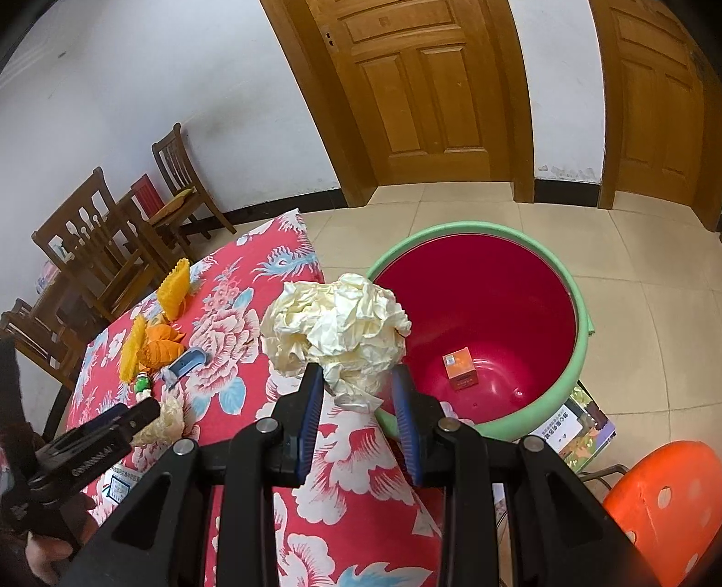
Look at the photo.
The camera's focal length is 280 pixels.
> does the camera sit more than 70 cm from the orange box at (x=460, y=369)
No
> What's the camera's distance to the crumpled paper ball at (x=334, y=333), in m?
Its depth is about 0.105 m.
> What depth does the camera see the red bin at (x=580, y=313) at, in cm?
That's 18.8 cm.
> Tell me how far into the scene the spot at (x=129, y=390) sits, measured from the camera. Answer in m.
Approximately 0.276 m.
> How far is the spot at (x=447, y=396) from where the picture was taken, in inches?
Around 16.9 in.
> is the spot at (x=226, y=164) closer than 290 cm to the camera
Yes
